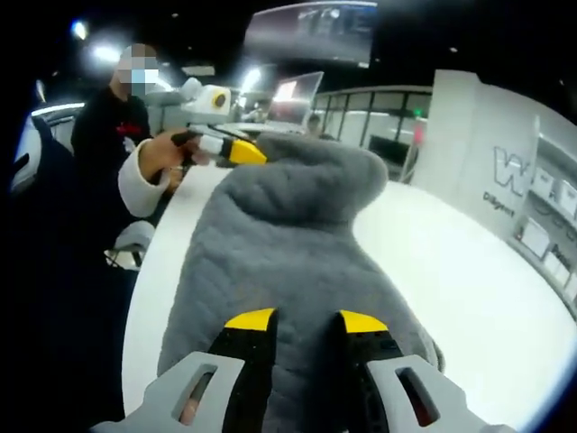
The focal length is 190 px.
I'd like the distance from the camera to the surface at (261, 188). 19.3 cm.
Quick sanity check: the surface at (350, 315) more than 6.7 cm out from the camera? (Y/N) Y.
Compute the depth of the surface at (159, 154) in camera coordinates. 24.0 cm.
